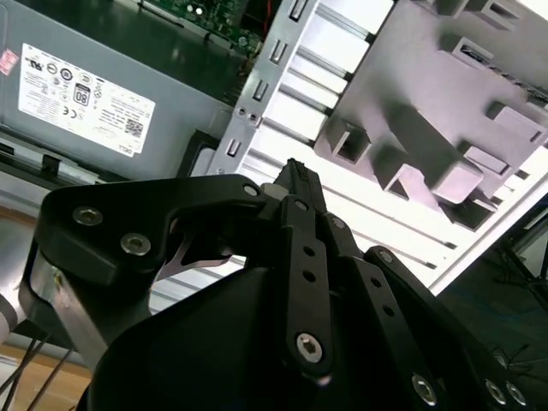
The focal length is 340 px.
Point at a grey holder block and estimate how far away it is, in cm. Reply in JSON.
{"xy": [451, 175], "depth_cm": 23.3}
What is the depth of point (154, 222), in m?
0.086
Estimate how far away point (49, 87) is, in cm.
20.1
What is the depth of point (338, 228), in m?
0.126
